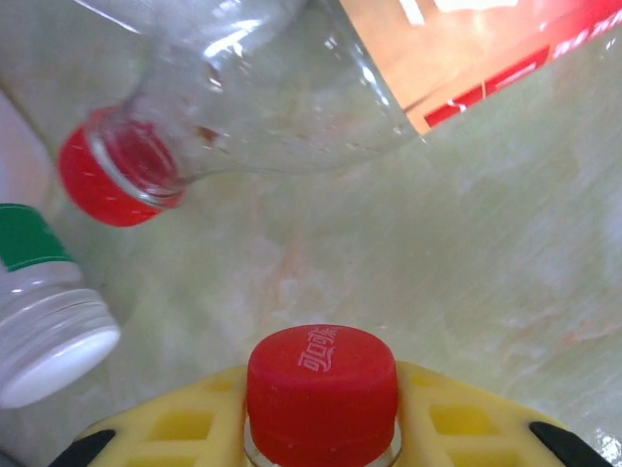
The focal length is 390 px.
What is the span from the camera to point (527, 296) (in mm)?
99

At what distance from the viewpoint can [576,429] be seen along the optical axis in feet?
0.320

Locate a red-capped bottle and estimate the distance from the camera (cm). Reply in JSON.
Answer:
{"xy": [322, 387], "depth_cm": 6.7}

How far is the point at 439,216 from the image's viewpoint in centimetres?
10.6

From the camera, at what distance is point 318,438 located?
0.218ft

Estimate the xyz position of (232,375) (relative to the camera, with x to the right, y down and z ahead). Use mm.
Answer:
(-17, 31, 85)

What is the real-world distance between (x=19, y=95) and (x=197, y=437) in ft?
0.584

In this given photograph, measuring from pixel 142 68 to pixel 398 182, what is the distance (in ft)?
0.343

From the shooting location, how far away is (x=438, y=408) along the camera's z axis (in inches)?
2.72

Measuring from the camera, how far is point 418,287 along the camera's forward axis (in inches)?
4.34

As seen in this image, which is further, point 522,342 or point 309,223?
point 309,223

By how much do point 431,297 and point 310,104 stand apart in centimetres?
6.8

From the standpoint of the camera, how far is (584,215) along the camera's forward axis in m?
0.093

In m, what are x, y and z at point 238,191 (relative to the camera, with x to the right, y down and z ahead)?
(-0.024, -0.014, 0.131)

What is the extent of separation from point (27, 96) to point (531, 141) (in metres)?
0.199

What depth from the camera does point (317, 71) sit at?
11.6 centimetres

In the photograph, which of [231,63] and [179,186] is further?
[231,63]

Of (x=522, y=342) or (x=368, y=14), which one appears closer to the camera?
(x=368, y=14)
